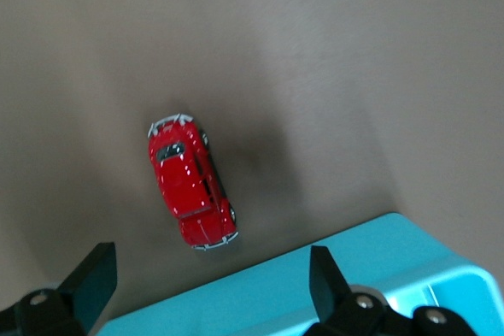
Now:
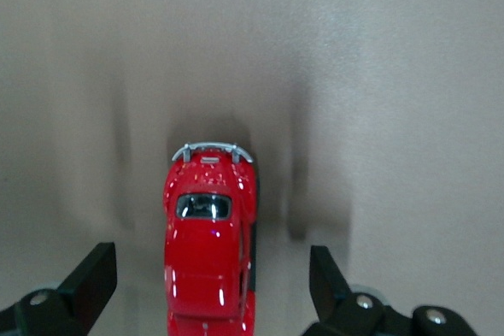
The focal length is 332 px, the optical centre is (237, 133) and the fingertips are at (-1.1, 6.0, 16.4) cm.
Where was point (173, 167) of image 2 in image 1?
[150, 140]
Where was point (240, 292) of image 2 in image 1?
[208, 192]
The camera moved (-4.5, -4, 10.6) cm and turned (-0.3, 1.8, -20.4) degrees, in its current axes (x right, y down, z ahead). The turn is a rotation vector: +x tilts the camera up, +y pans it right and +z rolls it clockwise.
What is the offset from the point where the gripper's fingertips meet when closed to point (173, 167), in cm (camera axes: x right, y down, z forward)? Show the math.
Match in image 1: (150, 140)
Lens distortion: small
With the camera's turn undone = (150, 140) rotated by (0.3, -1.8, 20.4) degrees = (142, 105)
Disparity in y = 105 − 167 = -62 px
Pixels from centre = 105 − 133 = -28 px
Depth = (focal length × move down − pixels from centre × move ahead) / disparity = (332 × (-4) − (-28) × 10.6) / (-62) = (-1328 − (-296.8)) / (-62) = -1031.2 / (-62) = 16.6 cm
Right of the camera = (x − centre x) × depth / focal length = (173 − 237) × 16.6 / 332 = -3.2 cm
Down from the camera = (y − centre y) × depth / focal length = (167 − 133) × 16.6 / 332 = 1.7 cm
From the fingertips = (right, down, depth) − fingertips = (-3.2, 1.7, 16.6) − (-1.1, 6.0, 16.4) = (-2.1, -4.3, 0.2) cm
Between the fingers? no
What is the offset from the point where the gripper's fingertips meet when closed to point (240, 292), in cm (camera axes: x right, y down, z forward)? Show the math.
Match in image 1: (208, 192)
Lens distortion: small
With the camera's turn undone = (208, 192) rotated by (0.3, -1.8, 20.4) degrees = (179, 175)
Disparity in y = 175 − 292 = -117 px
Pixels from centre = 175 − 133 = 42 px
Depth = (focal length × move down − pixels from centre × move ahead) / disparity = (332 × (-4) − 42 × 10.6) / (-117) = (-1328 − 445.2) / (-117) = -1773.2 / (-117) = 15.2 cm
Right of the camera = (x − centre x) × depth / focal length = (240 − 237) × 15.2 / 332 = 0.1 cm
Down from the camera = (y − centre y) × depth / focal length = (292 − 133) × 15.2 / 332 = 7.3 cm
From the fingertips = (right, down, depth) − fingertips = (0.1, 7.3, 15.2) − (-1.1, 6.0, 16.4) = (1.2, 1.3, -1.2) cm
Between the fingers? maybe
